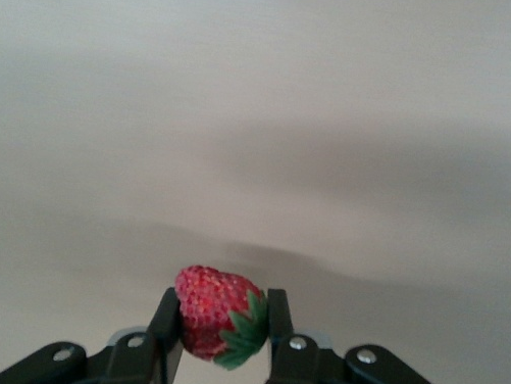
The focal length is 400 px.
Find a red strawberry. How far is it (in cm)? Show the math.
Position in the image: (223, 308)
Edges: (220, 271), (224, 366)
Size in the image = √((224 − 220)² + (366 − 271)²) = 95 px
Real size ≈ 3.1 cm
Depth = focal length × real size / size in the image = 400 × 3.1 / 95 = 13.1 cm
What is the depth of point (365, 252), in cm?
18.4
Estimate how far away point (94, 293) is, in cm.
20.8
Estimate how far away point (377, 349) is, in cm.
10.9
